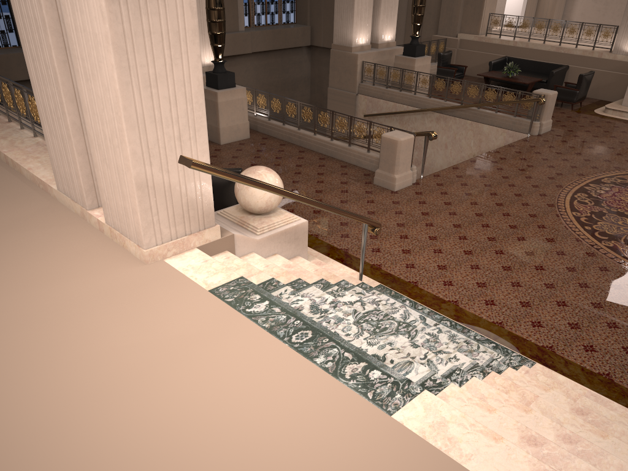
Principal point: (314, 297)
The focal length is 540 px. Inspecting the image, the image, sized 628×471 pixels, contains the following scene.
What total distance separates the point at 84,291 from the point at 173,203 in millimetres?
982

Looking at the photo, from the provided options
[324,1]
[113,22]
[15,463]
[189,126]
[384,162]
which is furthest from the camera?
[324,1]

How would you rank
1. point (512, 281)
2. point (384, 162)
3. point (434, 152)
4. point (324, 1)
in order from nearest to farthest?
1. point (512, 281)
2. point (384, 162)
3. point (434, 152)
4. point (324, 1)

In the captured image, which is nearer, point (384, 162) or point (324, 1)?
point (384, 162)

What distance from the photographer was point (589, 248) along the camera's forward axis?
275 inches

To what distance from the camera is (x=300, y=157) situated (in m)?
9.81

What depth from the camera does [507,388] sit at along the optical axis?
385 centimetres

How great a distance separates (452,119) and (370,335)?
10.0 meters

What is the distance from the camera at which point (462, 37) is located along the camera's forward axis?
650 inches

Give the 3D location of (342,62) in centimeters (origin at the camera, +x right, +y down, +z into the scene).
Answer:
(75, -618, 1419)

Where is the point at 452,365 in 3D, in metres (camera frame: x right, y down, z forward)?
(0.99, 0.48, 3.87)

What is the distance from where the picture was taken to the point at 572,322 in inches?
220

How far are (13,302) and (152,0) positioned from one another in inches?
92.1

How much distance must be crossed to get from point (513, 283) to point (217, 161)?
18.5ft

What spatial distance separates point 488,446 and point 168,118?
126 inches

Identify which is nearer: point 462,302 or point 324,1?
point 462,302

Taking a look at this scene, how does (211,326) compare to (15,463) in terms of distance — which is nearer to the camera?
(15,463)

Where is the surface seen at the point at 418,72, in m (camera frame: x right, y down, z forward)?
(2.48, -5.35, 12.83)

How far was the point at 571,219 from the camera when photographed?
306 inches

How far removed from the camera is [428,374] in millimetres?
3585

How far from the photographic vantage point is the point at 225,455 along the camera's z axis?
9.20ft

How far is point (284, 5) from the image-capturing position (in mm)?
20577

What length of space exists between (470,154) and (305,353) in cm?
1037
